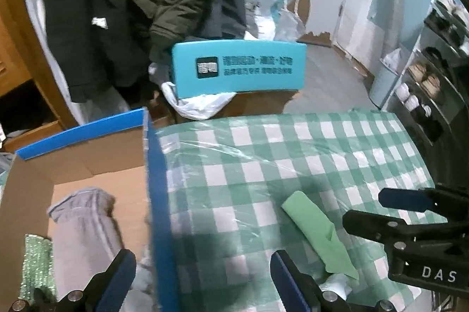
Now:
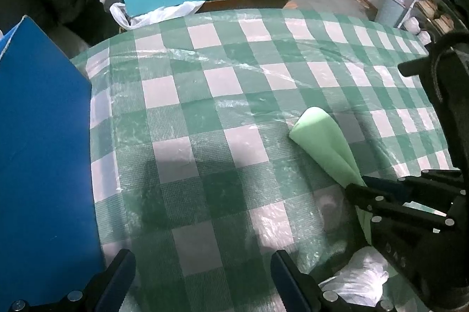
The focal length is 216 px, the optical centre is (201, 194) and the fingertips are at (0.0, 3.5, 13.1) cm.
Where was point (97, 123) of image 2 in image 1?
[174, 189]
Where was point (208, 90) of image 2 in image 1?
[244, 177]
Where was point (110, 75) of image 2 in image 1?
[181, 157]
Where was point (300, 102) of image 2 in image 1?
[298, 186]
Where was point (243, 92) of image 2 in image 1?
[264, 180]
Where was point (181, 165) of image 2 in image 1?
[229, 223]
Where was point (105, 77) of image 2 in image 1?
[177, 157]
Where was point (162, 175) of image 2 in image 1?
[218, 229]
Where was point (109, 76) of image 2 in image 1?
[181, 158]
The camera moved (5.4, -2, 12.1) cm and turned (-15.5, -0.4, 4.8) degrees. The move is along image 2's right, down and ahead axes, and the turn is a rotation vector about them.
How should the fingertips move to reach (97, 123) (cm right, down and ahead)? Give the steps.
Same point in image 1: (174, 189)
Lens distortion: too large to triangulate
Depth by eye ≈ 17.1 cm
Right of the camera ≈ -9.5 cm
Down from the camera ≈ -6.4 cm
From the fingertips = (right, down, depth) - fingertips = (-9.5, -6.4, 17.1) - (0.0, 3.5, 13.1) = (-9.5, -9.9, 4.0) cm
Between the fingers? no
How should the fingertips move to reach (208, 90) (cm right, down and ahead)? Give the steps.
Same point in image 1: (244, 177)
Lens distortion: small
Without the rotation = (244, 177) rotated by (15.5, 0.4, -4.8) degrees = (244, 111)
Shift in x = 244 - 208 = 36 px
Pixels from centre = 244 - 201 = 43 px
Depth = (focal length × move right - pixels from centre × move ahead) / shift = (216 × 5.4 - 43 × 12.1) / 36 = (1166.4 - 520.3) / 36 = 646.1 / 36 = 17.9 cm
Right of the camera ≈ 0.6 cm
Down from the camera ≈ -9.4 cm
From the fingertips = (right, down, depth) - fingertips = (0.6, -9.4, 17.9) - (0.0, 3.5, 13.1) = (0.6, -12.9, 4.8) cm
Between the fingers? no
